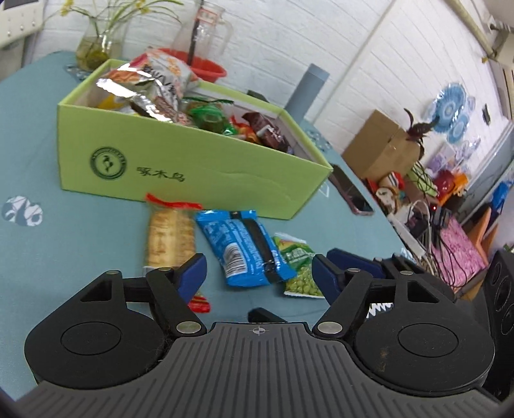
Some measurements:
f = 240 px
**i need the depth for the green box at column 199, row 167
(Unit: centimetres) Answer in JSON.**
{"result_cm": 21.2}

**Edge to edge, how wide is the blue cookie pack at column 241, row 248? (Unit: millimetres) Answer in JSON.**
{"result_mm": 54}

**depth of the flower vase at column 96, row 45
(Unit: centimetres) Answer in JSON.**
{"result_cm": 33.7}

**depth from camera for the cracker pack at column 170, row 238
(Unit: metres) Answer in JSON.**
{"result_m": 0.183}

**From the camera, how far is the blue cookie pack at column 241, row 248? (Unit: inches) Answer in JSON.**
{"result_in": 8.2}

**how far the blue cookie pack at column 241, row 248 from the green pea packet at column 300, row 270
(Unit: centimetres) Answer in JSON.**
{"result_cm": 6.5}

